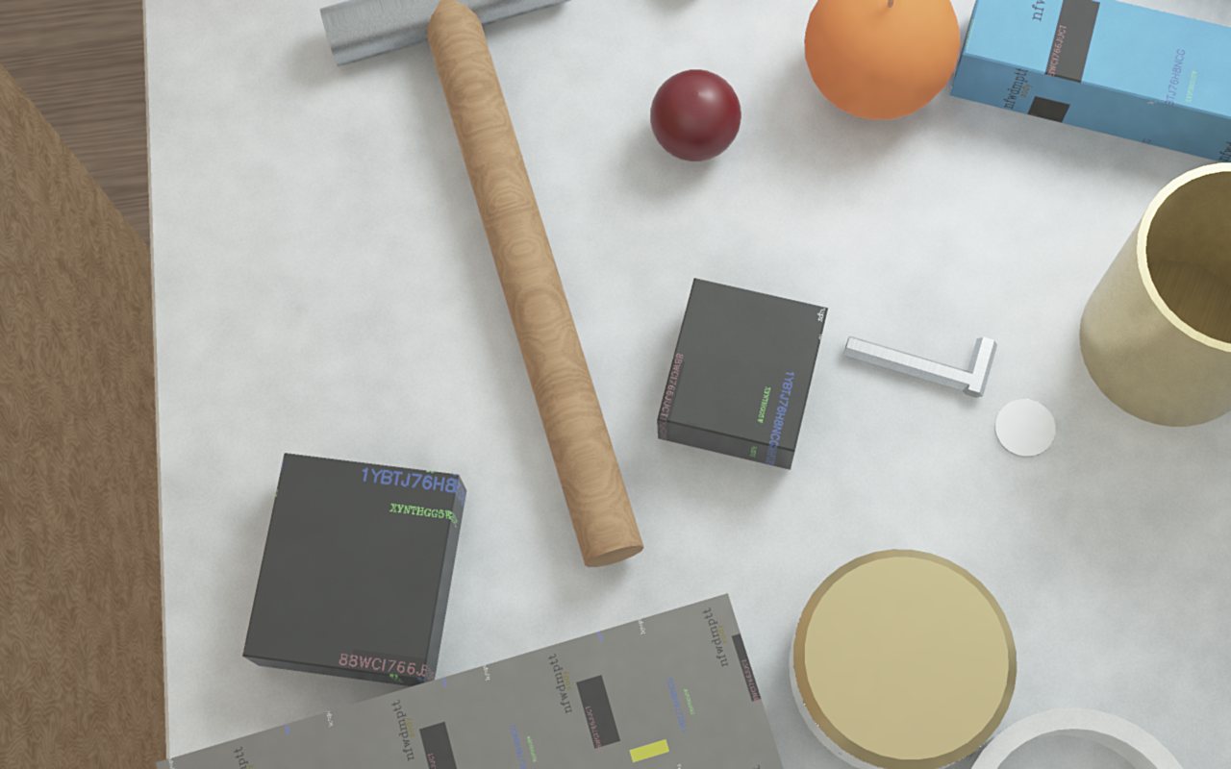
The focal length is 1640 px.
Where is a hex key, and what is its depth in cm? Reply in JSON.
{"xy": [929, 367], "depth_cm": 68.8}
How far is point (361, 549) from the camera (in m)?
0.654
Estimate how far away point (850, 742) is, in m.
0.617
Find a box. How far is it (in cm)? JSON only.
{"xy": [356, 570], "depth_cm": 65.1}
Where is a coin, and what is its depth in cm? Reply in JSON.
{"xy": [1024, 428], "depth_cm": 68.5}
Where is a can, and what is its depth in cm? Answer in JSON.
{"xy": [902, 661], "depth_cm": 62.4}
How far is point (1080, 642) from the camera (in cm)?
65.9
